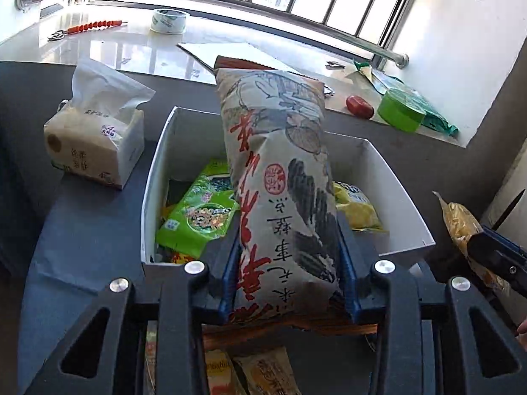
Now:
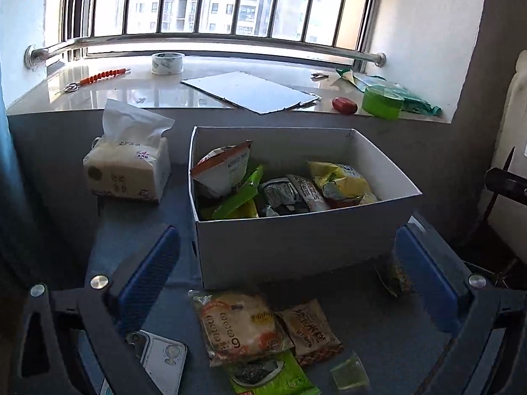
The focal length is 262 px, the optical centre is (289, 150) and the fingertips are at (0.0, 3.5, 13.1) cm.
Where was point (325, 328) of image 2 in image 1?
[289, 383]
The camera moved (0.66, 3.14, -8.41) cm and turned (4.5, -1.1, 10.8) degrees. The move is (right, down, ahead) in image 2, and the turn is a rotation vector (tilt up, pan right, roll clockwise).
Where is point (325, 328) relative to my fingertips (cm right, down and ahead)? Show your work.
Match in image 1: (289, 383)
Lens distortion: too large to triangulate
Depth ≈ 23.9 cm
Right of the camera ≈ 3.9 cm
Down from the camera ≈ 19.7 cm
Offset = (right, down, depth) - fingertips = (3.9, 19.7, 23.9) - (0.0, 3.5, 13.1) = (3.9, 16.2, 10.8) cm
Would the fingertips close on that exact spot? no
